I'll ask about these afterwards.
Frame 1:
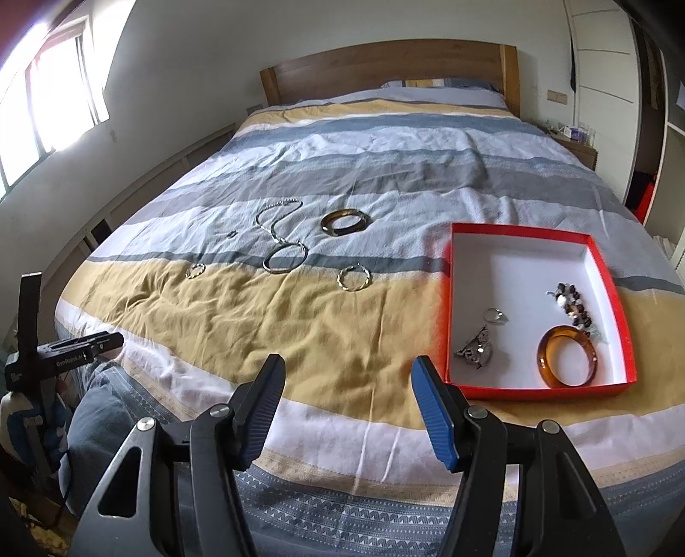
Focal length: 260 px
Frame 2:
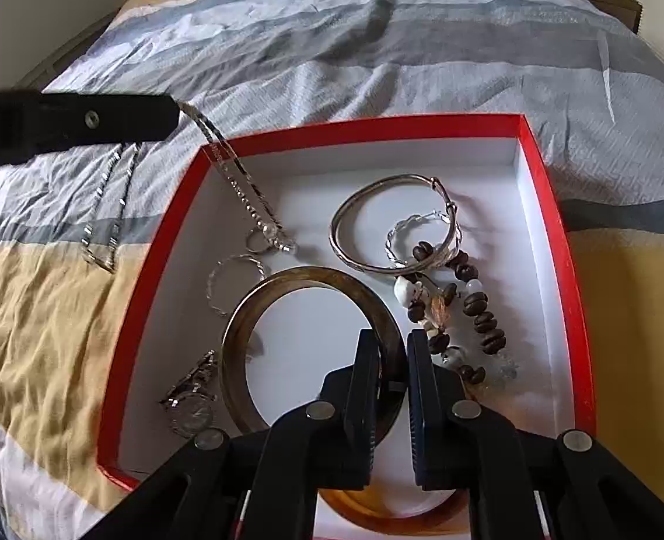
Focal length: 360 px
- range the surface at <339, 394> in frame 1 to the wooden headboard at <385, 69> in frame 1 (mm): 1916
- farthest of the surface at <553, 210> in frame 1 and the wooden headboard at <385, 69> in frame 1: wooden headboard at <385, 69> in frame 1
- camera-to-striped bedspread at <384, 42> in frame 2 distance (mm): 332
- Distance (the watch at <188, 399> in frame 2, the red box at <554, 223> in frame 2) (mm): 191
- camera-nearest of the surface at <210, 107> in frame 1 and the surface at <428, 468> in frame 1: surface at <428, 468> in frame 1
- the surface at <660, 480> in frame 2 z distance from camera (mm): 82
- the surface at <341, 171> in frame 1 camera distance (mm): 567
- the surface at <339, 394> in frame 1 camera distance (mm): 221
